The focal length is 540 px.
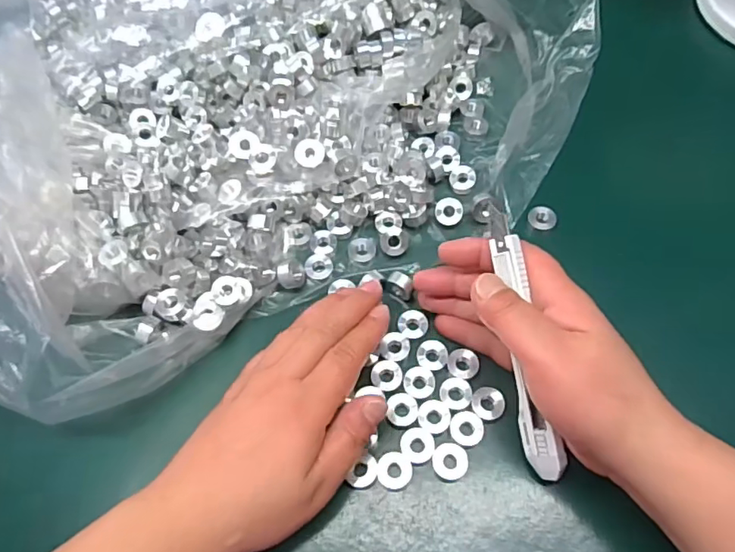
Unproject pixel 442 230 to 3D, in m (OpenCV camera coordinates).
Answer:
(0.049, -0.030, 0.358)

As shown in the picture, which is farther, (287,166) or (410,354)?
(287,166)

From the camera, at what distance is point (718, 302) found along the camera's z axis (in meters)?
0.643

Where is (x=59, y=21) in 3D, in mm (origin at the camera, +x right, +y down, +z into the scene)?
(-240, -198, 422)

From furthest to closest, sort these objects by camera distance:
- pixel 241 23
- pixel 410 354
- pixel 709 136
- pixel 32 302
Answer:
pixel 709 136, pixel 241 23, pixel 410 354, pixel 32 302

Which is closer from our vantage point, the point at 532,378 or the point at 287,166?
the point at 532,378

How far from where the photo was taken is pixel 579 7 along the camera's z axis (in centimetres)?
39.1

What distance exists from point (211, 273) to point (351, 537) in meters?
0.170

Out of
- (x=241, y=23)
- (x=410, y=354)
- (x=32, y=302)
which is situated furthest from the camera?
(x=241, y=23)

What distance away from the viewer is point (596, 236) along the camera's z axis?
2.526 feet

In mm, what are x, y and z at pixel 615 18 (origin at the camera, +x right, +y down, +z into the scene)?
(302, -313, 659)

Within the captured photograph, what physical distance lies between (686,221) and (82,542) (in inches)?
27.64

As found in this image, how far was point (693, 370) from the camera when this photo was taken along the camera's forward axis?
67.5 cm

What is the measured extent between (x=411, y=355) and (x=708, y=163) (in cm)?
52.5

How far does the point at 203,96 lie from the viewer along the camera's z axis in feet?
1.250

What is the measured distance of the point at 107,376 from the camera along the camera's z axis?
0.939 feet

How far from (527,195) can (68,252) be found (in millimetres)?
280

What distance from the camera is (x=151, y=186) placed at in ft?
1.129

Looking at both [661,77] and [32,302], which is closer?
[32,302]

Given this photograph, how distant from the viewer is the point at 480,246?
28.9cm

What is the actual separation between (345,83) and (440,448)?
0.812 feet

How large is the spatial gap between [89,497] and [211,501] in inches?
4.87

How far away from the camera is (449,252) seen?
0.969 ft
